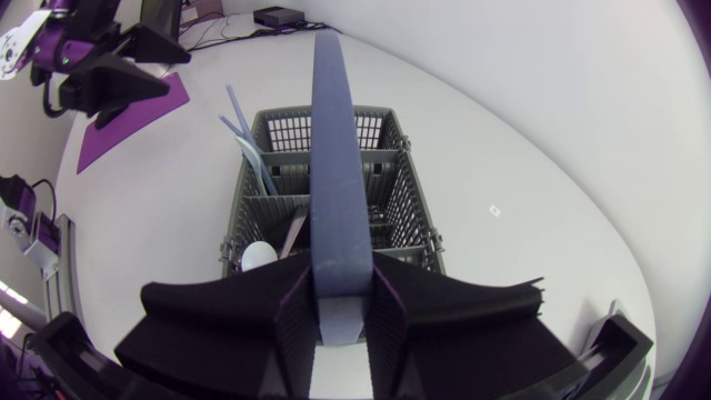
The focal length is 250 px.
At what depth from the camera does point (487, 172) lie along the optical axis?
1.256 ft

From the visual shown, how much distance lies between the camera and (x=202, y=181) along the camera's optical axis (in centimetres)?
34.0

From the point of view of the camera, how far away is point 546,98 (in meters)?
0.387

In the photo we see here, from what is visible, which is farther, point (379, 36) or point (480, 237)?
point (379, 36)

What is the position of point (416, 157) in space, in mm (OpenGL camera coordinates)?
(113, 48, -392)

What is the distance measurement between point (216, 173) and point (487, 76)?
23.36 inches

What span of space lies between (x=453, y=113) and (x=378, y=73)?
20.7cm

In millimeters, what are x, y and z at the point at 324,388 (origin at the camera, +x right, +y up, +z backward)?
(-20, -199, -191)

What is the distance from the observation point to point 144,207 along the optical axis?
0.303m

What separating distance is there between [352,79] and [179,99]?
41.8 cm

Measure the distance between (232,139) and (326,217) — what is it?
0.379 m

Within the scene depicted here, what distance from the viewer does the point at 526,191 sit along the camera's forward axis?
0.361 meters

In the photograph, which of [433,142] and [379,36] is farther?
[379,36]

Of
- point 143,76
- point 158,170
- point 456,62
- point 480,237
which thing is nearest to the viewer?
point 143,76

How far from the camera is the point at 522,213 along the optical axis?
1.091 ft

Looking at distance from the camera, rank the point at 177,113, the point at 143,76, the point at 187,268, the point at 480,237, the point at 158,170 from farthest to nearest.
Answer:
the point at 177,113
the point at 158,170
the point at 480,237
the point at 187,268
the point at 143,76

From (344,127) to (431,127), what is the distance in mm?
386

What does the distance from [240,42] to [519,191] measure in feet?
2.930

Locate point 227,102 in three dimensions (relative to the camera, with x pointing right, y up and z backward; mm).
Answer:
(-247, 177, -468)

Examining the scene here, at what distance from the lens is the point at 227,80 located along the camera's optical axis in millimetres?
532

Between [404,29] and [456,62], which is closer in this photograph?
[456,62]

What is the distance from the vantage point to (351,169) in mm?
94

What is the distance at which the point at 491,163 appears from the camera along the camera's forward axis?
15.60 inches
